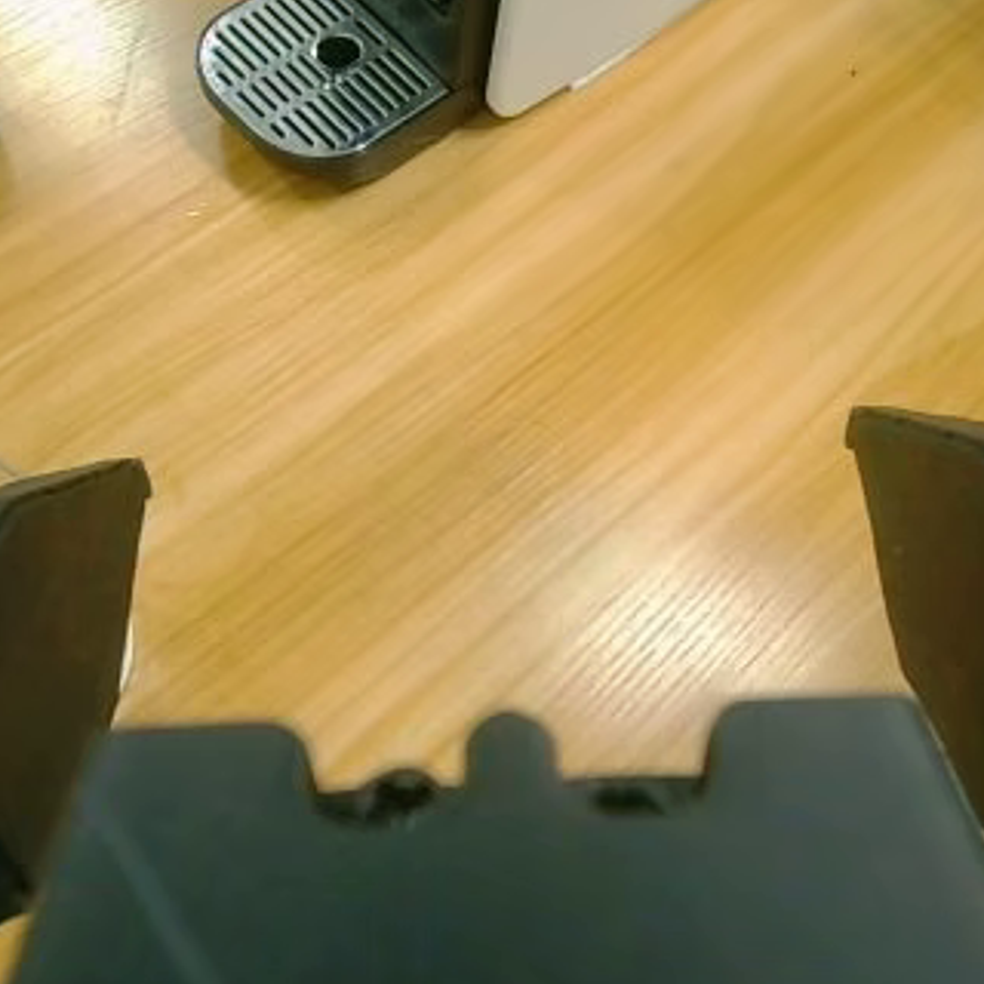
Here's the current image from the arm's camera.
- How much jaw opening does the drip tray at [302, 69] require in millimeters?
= 89
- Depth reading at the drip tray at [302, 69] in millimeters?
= 357
